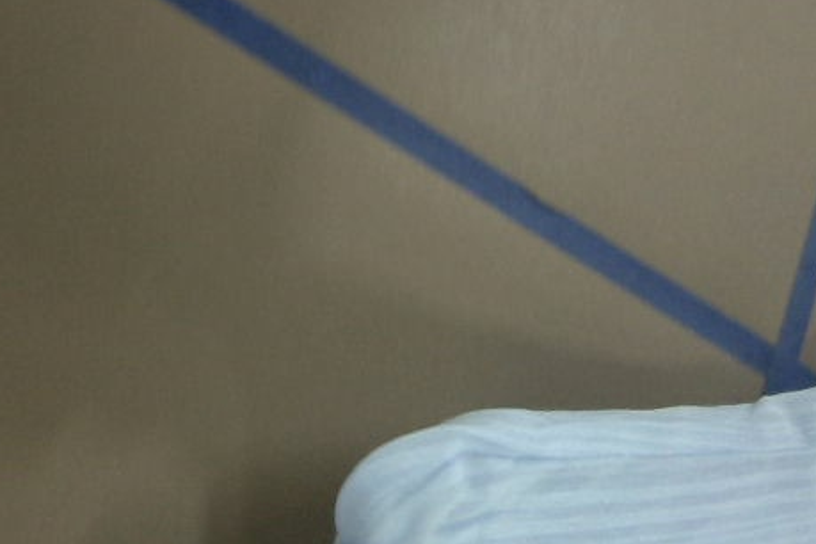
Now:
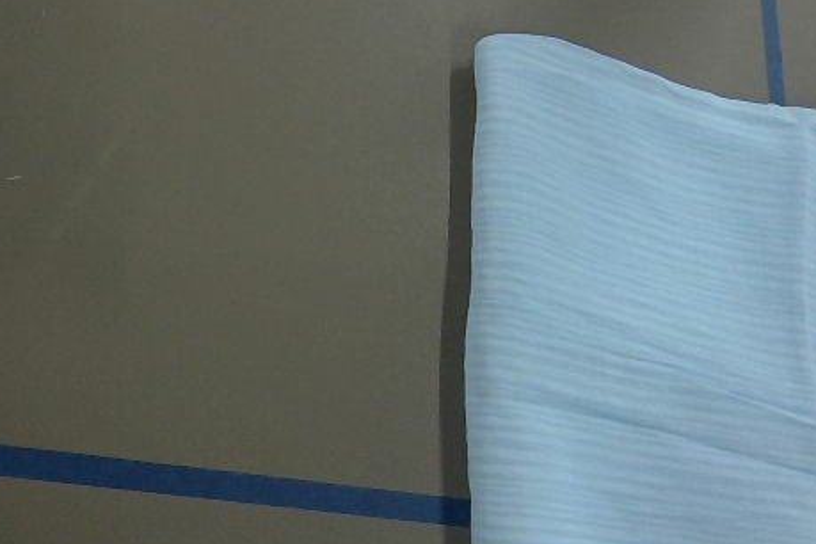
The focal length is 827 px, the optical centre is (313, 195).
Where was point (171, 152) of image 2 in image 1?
out of view
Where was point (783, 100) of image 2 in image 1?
out of view
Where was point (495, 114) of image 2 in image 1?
out of view
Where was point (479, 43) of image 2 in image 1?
out of view
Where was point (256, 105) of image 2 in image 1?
out of view
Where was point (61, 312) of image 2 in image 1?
out of view
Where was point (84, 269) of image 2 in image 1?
out of view
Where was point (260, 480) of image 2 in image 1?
out of view
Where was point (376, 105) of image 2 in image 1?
out of view
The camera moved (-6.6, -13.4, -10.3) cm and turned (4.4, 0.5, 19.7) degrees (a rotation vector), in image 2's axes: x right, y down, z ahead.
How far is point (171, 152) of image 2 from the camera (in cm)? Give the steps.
Same point in image 1: out of view, so can't triangulate
Depth ≈ 32.4 cm
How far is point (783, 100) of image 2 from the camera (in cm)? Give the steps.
Same point in image 1: out of view, so can't triangulate
Depth ≈ 41.7 cm
